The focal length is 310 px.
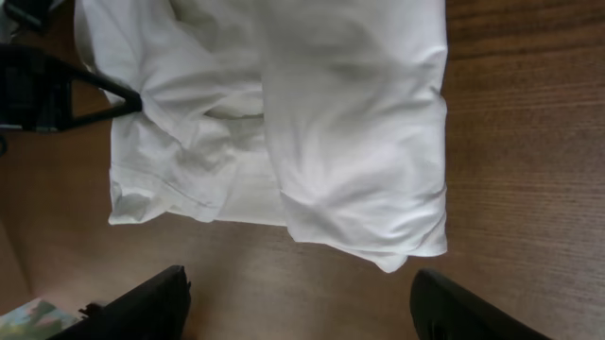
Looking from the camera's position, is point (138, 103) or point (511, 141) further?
point (138, 103)

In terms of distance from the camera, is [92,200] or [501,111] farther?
[92,200]

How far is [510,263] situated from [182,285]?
0.627 ft

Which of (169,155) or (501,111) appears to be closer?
(501,111)

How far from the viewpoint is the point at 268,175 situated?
260 millimetres

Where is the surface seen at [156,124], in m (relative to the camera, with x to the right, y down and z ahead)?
(-0.142, -0.044, 0.303)

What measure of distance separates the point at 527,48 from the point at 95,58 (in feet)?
1.15

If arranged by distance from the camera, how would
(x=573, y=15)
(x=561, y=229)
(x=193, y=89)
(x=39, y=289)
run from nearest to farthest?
(x=573, y=15) < (x=561, y=229) < (x=193, y=89) < (x=39, y=289)

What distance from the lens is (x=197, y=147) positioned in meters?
0.29

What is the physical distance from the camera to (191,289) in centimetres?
37.8

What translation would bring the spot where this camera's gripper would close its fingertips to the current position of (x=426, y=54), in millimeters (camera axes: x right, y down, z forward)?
(66, -94, 63)

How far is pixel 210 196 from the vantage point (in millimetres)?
302

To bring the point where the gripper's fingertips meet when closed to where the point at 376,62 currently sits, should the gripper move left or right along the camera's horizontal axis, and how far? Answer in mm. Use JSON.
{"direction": "right", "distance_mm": 42}

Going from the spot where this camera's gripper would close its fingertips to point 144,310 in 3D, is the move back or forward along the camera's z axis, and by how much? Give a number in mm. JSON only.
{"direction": "back", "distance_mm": 26}

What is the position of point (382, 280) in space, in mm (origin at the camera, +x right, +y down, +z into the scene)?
(64, 86, 236)

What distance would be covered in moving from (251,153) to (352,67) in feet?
0.40

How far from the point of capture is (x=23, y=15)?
251 millimetres

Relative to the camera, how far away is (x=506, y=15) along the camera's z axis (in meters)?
0.16

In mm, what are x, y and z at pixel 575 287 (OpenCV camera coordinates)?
(156, 67, 173)

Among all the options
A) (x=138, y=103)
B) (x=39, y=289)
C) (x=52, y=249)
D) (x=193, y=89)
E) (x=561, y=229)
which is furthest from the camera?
(x=39, y=289)

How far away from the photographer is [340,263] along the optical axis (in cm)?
25.2

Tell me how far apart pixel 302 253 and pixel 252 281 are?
78 millimetres

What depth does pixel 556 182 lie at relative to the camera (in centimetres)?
16.4

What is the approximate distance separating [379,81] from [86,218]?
513 millimetres

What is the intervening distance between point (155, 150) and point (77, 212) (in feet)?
0.98

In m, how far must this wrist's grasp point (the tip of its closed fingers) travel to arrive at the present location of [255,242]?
0.21

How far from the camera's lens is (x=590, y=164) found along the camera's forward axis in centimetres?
15.5
